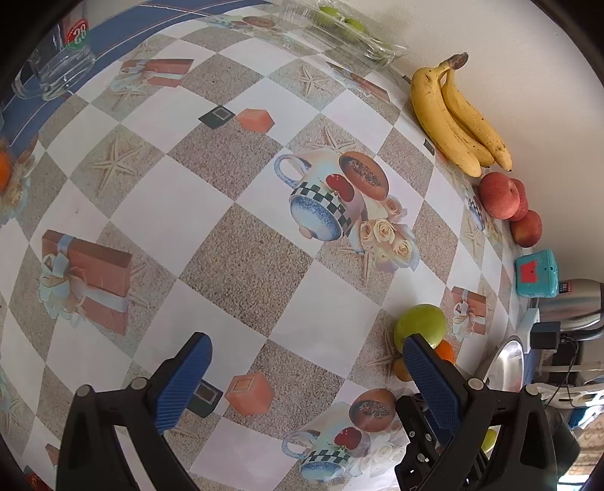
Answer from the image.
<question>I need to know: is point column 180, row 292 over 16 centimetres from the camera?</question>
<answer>No</answer>
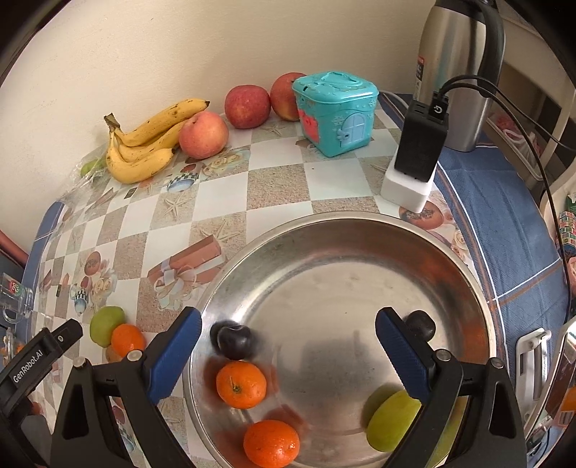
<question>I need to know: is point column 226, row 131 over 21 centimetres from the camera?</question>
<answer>Yes</answer>
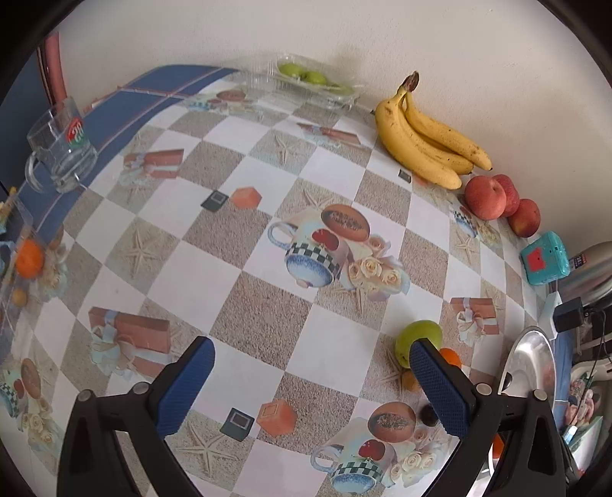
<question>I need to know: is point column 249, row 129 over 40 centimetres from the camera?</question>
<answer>No</answer>
